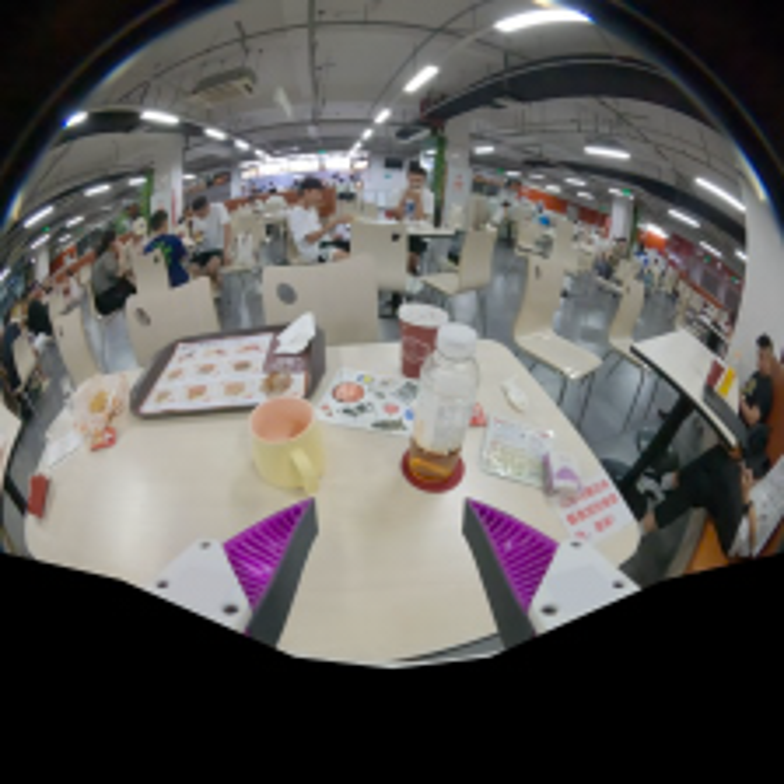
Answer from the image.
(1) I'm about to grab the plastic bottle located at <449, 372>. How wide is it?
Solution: Roughly 56 millimetres.
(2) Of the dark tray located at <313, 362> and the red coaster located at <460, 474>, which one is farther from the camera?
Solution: The dark tray, it's more distant.
